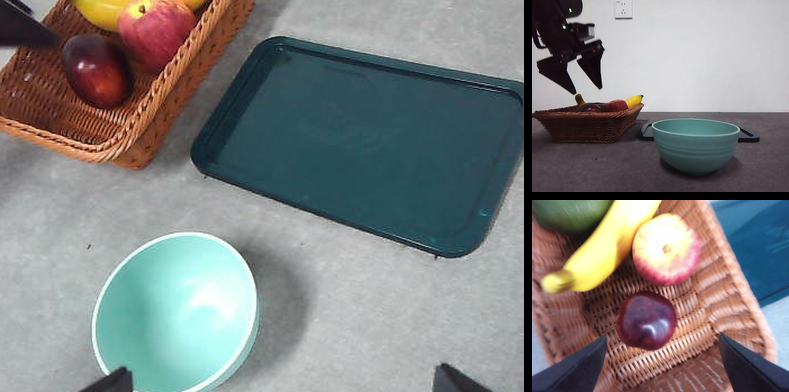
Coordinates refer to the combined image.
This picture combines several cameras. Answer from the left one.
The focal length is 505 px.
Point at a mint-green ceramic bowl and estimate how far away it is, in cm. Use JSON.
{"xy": [175, 316], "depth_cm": 39.9}
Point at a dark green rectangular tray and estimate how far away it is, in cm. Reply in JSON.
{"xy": [369, 138], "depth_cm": 42.8}
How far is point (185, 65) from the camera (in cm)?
44.7
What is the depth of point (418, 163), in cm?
40.6
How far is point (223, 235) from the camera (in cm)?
43.1
